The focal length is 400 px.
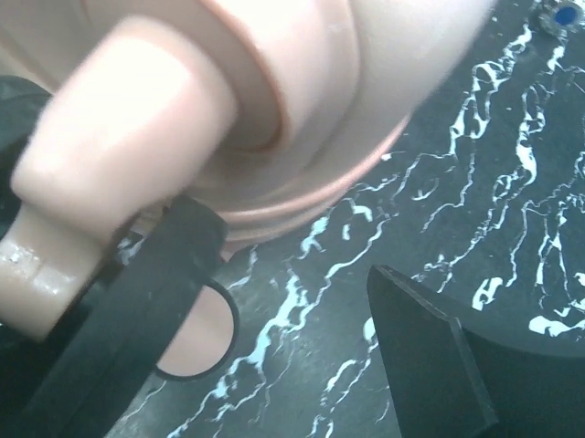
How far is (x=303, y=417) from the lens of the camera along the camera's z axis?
24.8 cm

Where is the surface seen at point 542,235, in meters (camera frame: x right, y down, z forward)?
(0.193, 0.013, 0.320)

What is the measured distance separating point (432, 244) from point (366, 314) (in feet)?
0.241

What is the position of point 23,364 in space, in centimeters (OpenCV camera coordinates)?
(-4.9, 2.7, 6.8)

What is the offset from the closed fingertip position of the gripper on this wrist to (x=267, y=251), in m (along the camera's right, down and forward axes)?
(-0.004, 0.001, 0.117)

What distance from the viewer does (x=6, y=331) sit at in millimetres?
78

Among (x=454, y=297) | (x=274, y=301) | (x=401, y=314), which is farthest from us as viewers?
(x=454, y=297)

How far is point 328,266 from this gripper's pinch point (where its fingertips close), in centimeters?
13.1

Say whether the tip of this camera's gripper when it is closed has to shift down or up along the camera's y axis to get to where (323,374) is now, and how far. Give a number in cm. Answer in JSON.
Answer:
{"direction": "down", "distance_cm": 8.0}

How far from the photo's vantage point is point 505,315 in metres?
0.297

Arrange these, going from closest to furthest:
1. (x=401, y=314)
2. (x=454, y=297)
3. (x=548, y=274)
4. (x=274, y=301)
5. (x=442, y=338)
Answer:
1. (x=442, y=338)
2. (x=401, y=314)
3. (x=274, y=301)
4. (x=454, y=297)
5. (x=548, y=274)

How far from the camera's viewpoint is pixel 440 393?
92mm

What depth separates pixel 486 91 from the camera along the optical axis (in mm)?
339

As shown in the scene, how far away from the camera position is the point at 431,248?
295 mm

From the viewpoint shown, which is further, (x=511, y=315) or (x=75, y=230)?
(x=511, y=315)

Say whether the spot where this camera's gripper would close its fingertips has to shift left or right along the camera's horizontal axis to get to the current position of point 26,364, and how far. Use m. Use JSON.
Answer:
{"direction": "left", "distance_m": 0.036}

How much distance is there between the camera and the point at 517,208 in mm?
320

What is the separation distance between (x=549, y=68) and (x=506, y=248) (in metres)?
0.173

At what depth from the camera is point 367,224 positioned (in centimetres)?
28.7

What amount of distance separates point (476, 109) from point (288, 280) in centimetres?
21.2

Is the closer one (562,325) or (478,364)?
(478,364)

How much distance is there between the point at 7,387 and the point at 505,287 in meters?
0.315

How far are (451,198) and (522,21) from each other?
7.48 inches

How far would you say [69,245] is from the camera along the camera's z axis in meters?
0.070

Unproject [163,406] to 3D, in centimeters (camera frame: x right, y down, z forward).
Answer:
(-7.8, 11.3, 23.0)

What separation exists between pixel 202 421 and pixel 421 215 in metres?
0.205

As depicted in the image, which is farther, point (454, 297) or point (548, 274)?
point (548, 274)
